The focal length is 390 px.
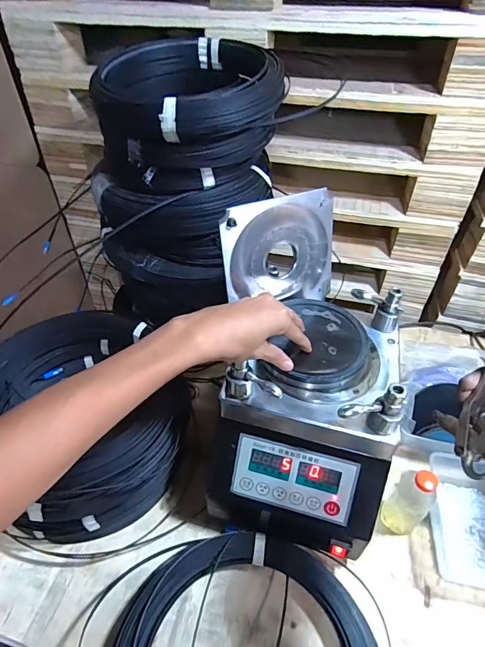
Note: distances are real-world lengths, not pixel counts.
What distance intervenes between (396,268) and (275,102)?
1.753 ft

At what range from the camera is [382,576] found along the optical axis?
54.7 centimetres

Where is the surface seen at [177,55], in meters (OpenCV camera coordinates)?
(-0.121, -0.494, 0.713)

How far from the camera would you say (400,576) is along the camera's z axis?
54.6 centimetres

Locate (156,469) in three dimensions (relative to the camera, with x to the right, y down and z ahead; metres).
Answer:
(-0.122, 0.208, 0.550)

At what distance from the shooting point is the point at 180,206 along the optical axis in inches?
25.62

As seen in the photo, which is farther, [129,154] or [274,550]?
[129,154]

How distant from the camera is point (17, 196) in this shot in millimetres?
1264

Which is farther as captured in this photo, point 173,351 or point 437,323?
point 437,323

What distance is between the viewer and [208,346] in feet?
1.223

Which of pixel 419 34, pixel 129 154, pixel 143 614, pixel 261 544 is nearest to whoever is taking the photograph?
pixel 143 614

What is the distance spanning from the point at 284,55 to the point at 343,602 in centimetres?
98.9

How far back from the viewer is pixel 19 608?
1.664 ft

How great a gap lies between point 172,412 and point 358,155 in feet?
2.167

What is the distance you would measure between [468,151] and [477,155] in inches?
0.89

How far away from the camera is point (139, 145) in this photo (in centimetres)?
59.2

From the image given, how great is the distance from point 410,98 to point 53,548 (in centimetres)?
96.7

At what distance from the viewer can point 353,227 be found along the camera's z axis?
1120 mm

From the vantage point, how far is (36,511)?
497mm

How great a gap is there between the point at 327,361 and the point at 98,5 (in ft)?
2.638

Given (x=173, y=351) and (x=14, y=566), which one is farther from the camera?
(x=14, y=566)

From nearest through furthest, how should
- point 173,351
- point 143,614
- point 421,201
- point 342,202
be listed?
point 173,351 → point 143,614 → point 421,201 → point 342,202

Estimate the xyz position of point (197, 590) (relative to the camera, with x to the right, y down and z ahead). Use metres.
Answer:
(-0.061, 0.366, 0.531)
